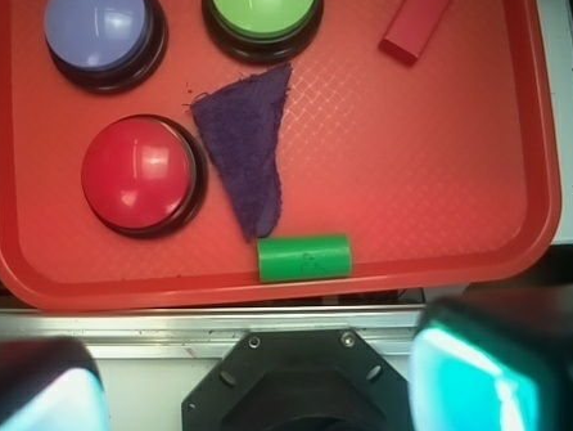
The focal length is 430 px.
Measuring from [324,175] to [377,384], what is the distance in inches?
5.63

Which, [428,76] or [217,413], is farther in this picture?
[428,76]

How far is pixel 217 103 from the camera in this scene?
288 millimetres

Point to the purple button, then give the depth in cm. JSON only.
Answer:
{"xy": [102, 26], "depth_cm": 26.6}

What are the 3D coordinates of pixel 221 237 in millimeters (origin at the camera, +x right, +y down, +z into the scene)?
(-46, 15, 298)

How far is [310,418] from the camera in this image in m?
0.20

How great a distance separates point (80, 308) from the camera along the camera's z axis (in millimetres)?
280

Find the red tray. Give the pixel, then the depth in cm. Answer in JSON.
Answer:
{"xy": [427, 207], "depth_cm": 31.2}

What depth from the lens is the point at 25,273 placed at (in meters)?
0.28

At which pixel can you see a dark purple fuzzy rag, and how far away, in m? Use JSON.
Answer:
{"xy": [247, 149], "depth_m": 0.288}

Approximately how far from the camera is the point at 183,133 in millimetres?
285

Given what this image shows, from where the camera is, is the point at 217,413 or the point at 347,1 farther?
the point at 347,1

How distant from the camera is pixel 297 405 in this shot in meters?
0.21

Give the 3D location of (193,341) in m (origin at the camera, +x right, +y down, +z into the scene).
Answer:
(-0.063, 0.085, 0.283)

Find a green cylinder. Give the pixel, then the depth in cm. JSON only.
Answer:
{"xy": [303, 259], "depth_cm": 28.5}

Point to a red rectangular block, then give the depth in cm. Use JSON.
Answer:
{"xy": [427, 4], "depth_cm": 30.5}

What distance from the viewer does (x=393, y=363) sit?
29.1 cm

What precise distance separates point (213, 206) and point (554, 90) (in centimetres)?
28.4

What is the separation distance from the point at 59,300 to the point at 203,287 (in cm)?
9.9

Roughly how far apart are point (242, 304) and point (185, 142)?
0.12 metres

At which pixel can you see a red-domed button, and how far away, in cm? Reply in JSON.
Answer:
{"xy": [140, 174], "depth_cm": 26.8}

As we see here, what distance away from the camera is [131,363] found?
0.29 meters

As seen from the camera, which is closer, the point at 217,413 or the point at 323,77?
the point at 217,413
